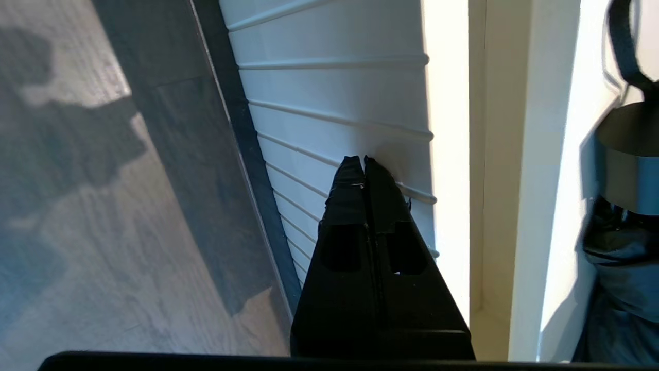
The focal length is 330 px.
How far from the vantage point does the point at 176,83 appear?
430 millimetres

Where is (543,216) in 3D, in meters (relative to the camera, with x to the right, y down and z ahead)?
(0.105, 0.015, 0.163)

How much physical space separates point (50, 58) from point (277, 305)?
0.49 m

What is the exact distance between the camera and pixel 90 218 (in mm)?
415

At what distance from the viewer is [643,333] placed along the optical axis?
19.5cm

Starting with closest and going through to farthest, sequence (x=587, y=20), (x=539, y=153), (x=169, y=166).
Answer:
(x=587, y=20) < (x=539, y=153) < (x=169, y=166)

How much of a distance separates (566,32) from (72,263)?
20.99 inches

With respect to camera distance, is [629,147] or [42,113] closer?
[629,147]

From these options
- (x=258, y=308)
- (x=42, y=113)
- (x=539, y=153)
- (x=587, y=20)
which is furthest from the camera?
(x=258, y=308)

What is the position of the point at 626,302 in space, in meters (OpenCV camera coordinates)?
(0.169, 0.066, 0.188)

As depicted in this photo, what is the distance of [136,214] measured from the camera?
444 millimetres

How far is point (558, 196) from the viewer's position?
155 millimetres

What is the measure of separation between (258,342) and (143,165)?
383mm

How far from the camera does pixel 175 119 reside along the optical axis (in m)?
0.44

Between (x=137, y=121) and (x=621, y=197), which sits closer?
(x=621, y=197)

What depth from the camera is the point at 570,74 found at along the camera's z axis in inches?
5.18

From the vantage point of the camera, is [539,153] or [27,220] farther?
[27,220]

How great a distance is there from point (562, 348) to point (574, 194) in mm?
128

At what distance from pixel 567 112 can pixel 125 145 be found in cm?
45.5

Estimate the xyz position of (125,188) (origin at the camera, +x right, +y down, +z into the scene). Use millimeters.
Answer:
(-269, 3, 428)

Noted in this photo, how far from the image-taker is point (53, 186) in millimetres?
386

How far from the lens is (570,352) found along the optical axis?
23.8 centimetres

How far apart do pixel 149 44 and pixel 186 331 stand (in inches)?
16.72
